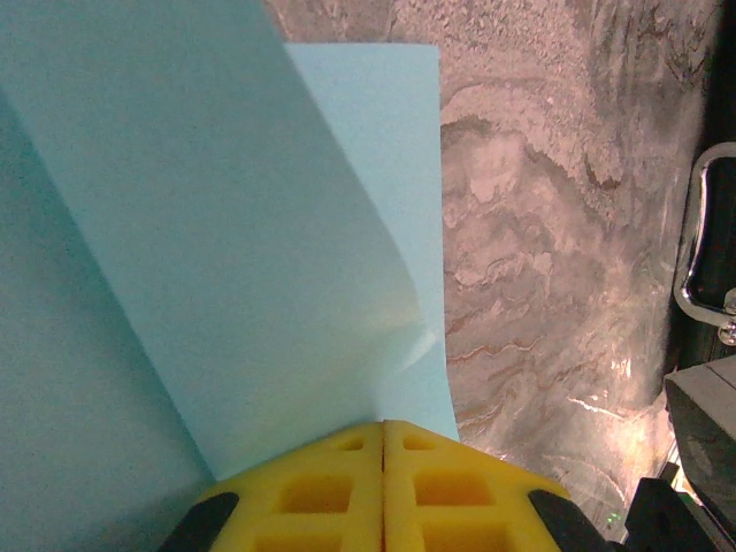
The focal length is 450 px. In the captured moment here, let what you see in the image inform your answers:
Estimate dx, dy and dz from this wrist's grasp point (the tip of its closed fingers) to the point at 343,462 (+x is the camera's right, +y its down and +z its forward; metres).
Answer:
(-0.006, -0.005, -0.020)

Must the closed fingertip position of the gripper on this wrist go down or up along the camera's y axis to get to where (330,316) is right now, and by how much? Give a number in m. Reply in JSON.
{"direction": "up", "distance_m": 0.028}

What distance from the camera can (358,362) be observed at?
8.7 cm

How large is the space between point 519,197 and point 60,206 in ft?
0.34

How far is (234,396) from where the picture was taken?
0.07 m

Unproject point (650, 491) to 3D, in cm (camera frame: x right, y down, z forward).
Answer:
(9.5, 7.4, 15.3)

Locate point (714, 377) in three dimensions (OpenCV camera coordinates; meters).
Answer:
(0.084, 0.025, 0.110)

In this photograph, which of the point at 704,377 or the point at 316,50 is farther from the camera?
the point at 704,377

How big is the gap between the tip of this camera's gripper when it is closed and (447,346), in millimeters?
29

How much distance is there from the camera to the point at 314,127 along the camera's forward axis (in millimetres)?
70

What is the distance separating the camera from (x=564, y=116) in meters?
0.13

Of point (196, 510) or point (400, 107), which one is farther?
point (400, 107)

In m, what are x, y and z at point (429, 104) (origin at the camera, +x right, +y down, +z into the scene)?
(0.011, -0.034, 0.088)

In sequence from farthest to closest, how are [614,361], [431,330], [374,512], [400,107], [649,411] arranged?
[649,411]
[614,361]
[431,330]
[400,107]
[374,512]

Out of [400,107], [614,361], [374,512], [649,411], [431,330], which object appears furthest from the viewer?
[649,411]

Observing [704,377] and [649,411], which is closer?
[704,377]

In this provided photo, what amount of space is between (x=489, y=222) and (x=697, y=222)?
21.9cm

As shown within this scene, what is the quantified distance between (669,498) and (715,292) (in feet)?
0.56

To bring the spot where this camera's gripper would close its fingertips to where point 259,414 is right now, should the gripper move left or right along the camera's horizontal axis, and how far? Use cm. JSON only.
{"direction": "left", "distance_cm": 2.0}

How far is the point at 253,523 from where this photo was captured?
2.25 inches

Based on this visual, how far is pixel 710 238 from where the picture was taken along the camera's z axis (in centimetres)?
26.1

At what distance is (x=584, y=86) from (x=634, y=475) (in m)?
0.29

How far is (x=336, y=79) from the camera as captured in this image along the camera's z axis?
0.234ft

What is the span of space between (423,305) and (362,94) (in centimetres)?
4.5

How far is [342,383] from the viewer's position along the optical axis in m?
0.09

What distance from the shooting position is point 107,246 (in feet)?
0.17
